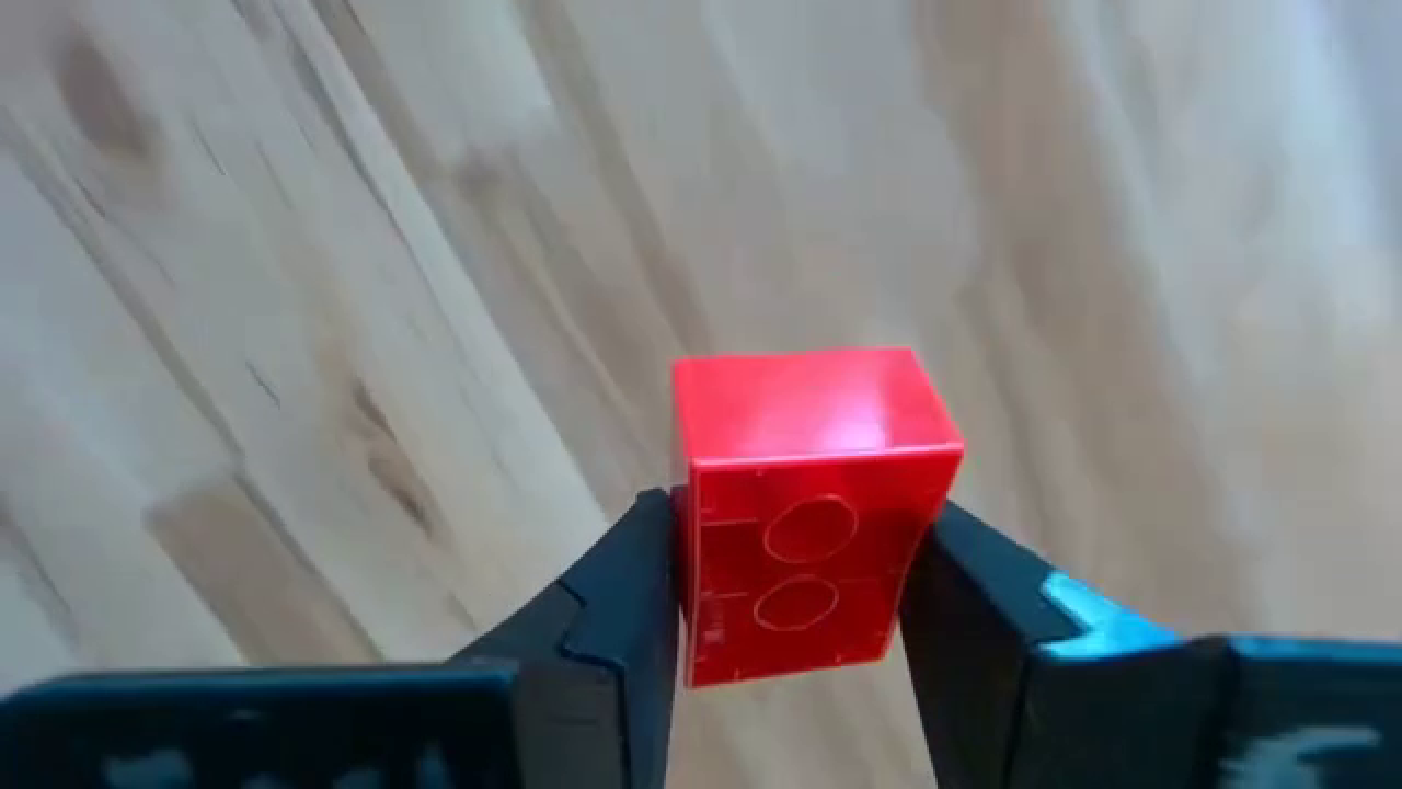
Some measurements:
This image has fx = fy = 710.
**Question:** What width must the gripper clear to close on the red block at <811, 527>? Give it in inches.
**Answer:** Maybe 1.2 inches.

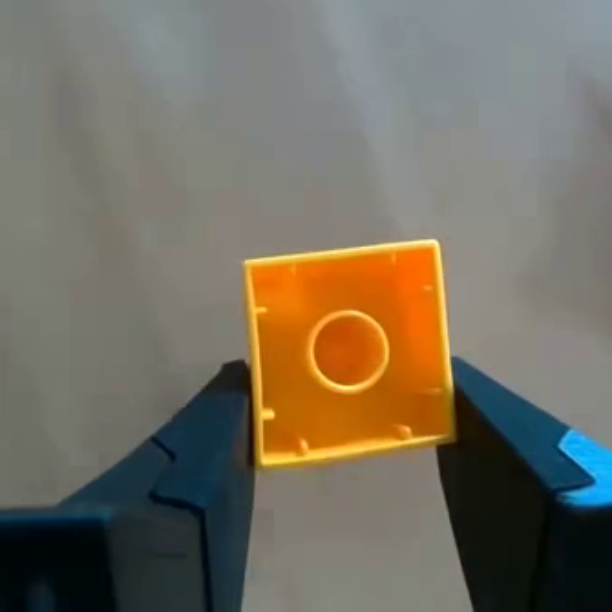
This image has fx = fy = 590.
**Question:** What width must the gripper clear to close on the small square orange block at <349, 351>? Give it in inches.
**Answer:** Maybe 1.2 inches.

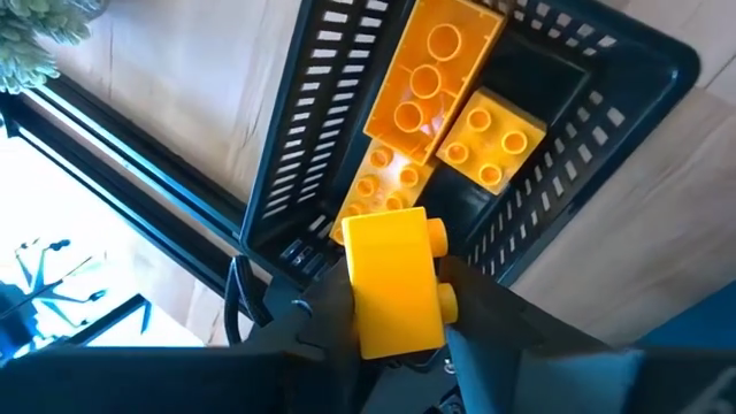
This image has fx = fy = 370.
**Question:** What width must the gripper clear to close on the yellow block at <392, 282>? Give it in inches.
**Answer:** Maybe 0.8 inches.

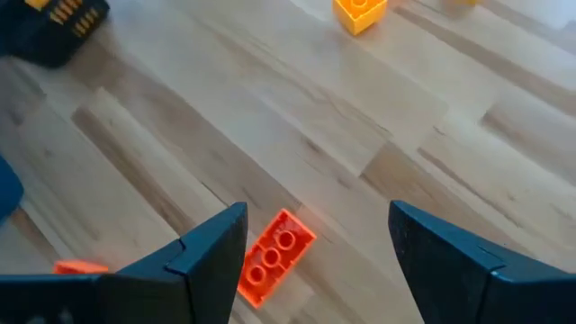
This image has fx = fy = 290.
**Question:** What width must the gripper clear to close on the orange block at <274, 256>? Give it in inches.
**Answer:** Maybe 1.3 inches.

